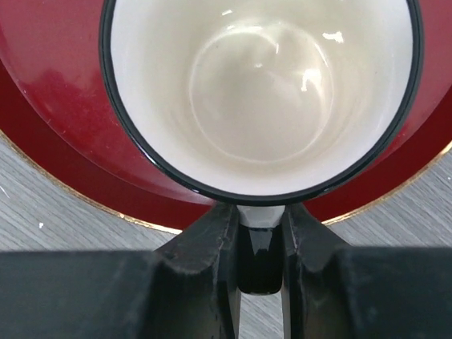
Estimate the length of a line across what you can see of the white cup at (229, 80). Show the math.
True span ≈ 8.4 cm
Edges: (105, 80), (418, 80)
Span in pixels = 418 - 105 = 313 px
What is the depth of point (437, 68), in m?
0.198
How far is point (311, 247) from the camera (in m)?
0.081
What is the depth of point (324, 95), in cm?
12.8
